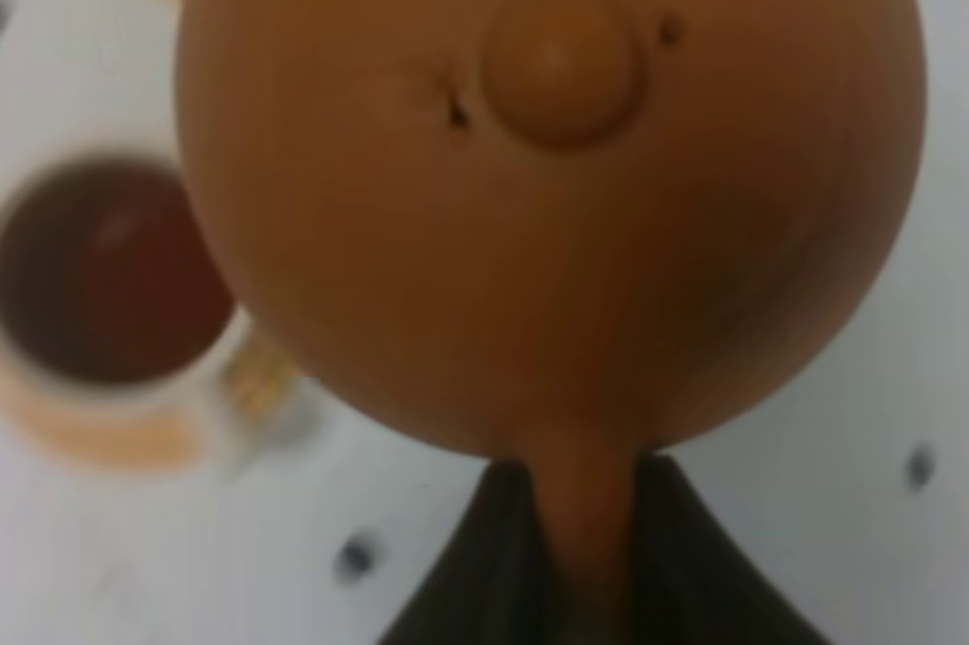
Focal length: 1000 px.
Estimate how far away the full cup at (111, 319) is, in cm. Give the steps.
Physical size: about 7.3 cm
Opposite edges: (28, 176), (192, 458)
Size in the image = sqrt((192 - 28)^2 + (458 - 176)^2) = 326 px
Distance from the camera = focal length * physical size / size in the image = 1000 * 7.3 / 326 = 22.4 cm
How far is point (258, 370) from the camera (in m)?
0.235
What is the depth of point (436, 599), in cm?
8.6
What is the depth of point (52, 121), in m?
0.233
